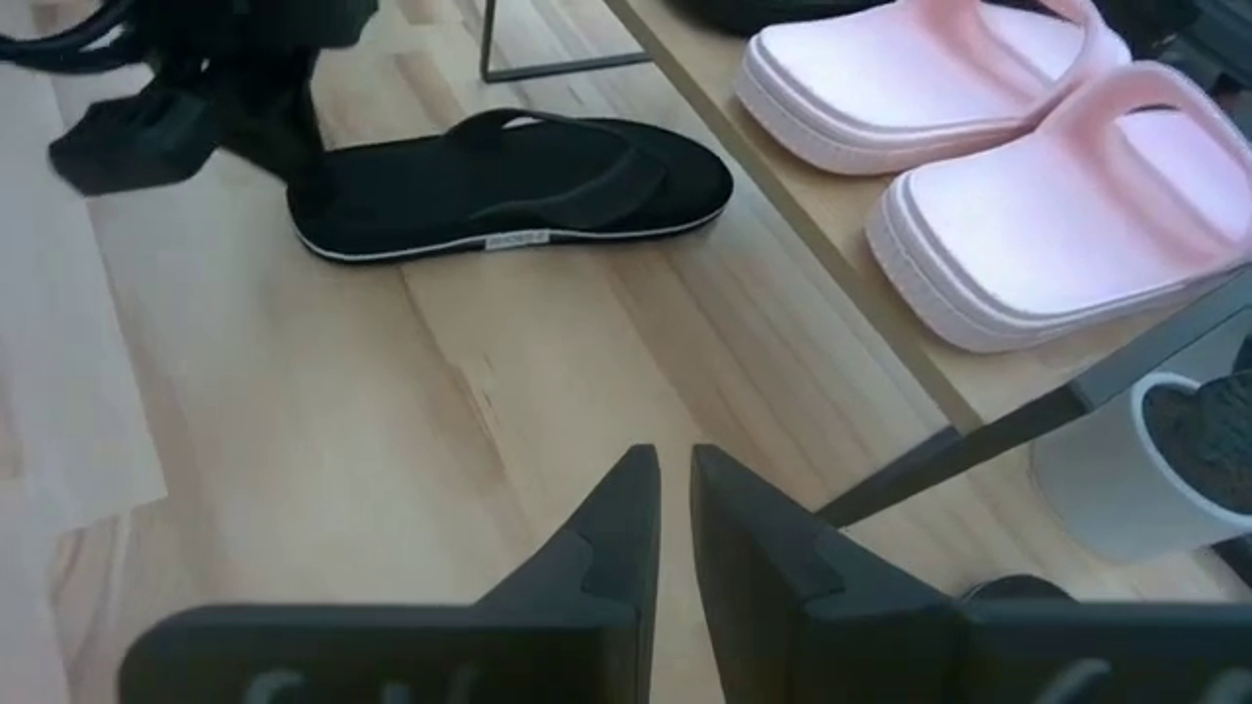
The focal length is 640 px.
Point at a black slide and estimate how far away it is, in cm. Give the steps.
Location: (558, 178)
Opposite edges: (288, 198), (721, 161)
Apparent size = sqrt((721 - 288)**2 + (198 - 161)**2) = 435 px
True size ~ 28.5 cm
Distance = focal length * true size / apparent size = 640 * 28.5 / 435 = 41.9 cm
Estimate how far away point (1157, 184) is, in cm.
26.5
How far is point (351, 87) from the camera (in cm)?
44.2
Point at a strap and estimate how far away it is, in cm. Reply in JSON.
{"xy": [619, 192], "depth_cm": 41.7}
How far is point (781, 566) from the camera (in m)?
0.066
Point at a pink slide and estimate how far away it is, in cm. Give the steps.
Location: (906, 85)
Opposite edges: (753, 115), (1119, 40)
Apparent size = sqrt((1119 - 753)**2 + (115 - 40)**2) = 374 px
True size ~ 16.8 cm
Distance = focal length * true size / apparent size = 640 * 16.8 / 374 = 28.7 cm
